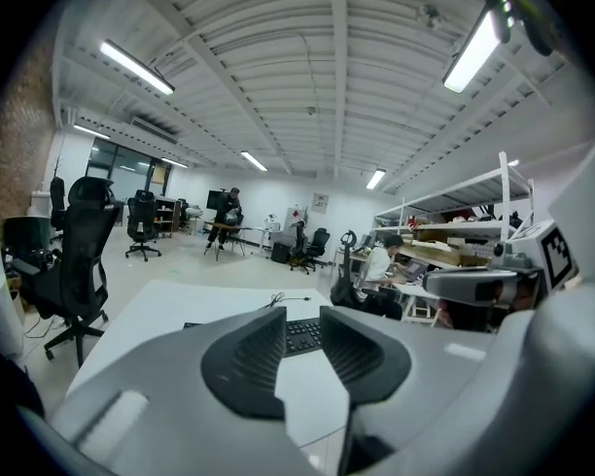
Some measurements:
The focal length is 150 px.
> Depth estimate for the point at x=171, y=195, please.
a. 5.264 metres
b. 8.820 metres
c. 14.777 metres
a
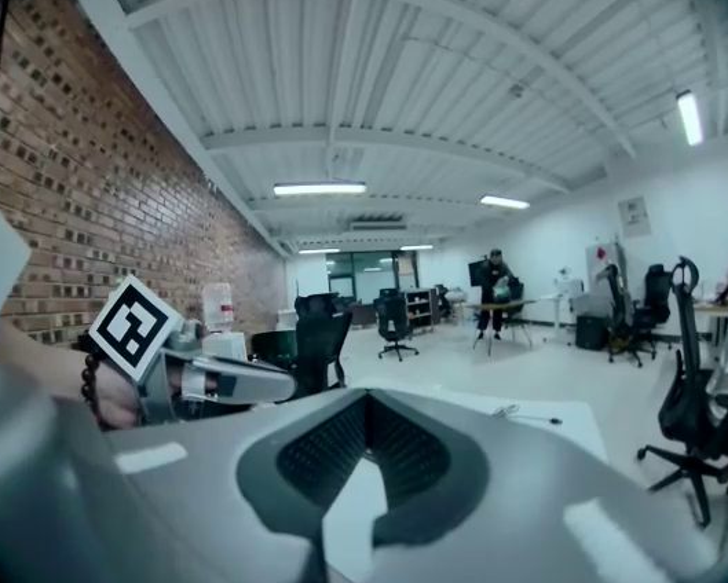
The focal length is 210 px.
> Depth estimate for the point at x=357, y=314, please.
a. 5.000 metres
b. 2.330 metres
a
